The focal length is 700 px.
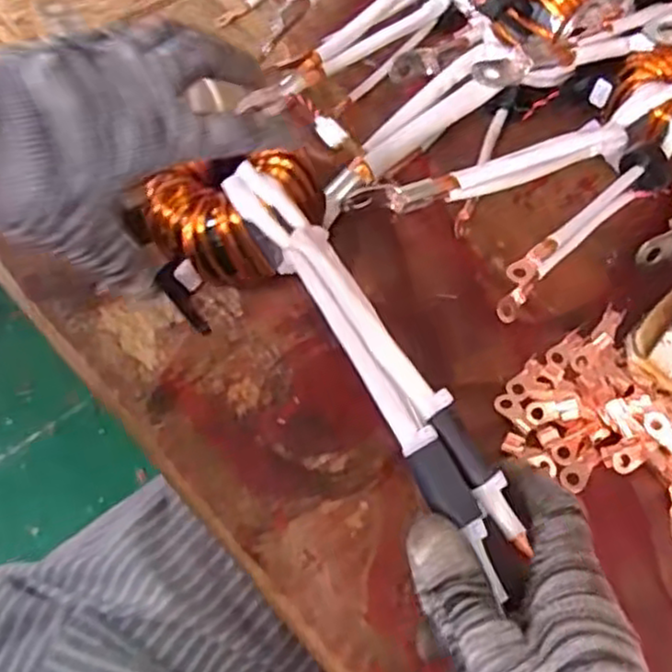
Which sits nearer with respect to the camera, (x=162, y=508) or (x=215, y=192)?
(x=215, y=192)

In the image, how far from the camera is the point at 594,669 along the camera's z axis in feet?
0.711

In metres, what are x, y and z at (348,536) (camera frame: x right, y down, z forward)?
(0.007, 0.086, 0.324)

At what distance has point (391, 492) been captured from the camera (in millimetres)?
333

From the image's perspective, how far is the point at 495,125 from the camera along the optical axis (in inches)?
17.13

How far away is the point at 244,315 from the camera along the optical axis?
0.381 metres

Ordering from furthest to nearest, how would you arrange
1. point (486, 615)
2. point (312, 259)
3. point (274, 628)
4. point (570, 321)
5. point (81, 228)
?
1. point (274, 628)
2. point (570, 321)
3. point (312, 259)
4. point (81, 228)
5. point (486, 615)

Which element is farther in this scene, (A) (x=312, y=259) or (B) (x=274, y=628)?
(B) (x=274, y=628)

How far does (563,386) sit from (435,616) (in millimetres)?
149

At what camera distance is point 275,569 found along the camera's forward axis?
0.320m

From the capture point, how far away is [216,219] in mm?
334

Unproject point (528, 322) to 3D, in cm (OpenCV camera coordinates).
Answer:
(10.3, -0.8, 37.1)

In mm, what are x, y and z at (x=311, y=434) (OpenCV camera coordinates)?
(-11, 45, 348)

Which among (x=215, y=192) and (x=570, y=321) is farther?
(x=570, y=321)

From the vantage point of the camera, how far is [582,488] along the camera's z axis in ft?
1.086

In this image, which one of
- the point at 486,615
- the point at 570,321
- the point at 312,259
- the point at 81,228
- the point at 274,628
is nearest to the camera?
the point at 486,615

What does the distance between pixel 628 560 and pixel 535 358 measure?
0.327ft

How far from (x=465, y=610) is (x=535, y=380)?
143mm

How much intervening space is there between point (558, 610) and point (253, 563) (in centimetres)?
13.9

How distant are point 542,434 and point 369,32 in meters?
0.281

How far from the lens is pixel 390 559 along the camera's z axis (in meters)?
0.318

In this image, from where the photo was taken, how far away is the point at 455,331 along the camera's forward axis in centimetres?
36.9

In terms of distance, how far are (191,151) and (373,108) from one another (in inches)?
7.81
